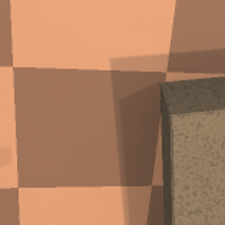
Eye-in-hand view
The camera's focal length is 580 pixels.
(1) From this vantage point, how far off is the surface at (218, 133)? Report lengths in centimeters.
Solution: 19.4
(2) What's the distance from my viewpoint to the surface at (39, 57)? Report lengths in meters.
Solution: 0.200
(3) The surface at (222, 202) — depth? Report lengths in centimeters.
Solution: 21.1
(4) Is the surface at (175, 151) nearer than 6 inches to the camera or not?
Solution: No.
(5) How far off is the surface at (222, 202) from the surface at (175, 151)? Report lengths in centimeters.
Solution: 3.2
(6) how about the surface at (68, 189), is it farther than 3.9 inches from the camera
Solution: Yes.
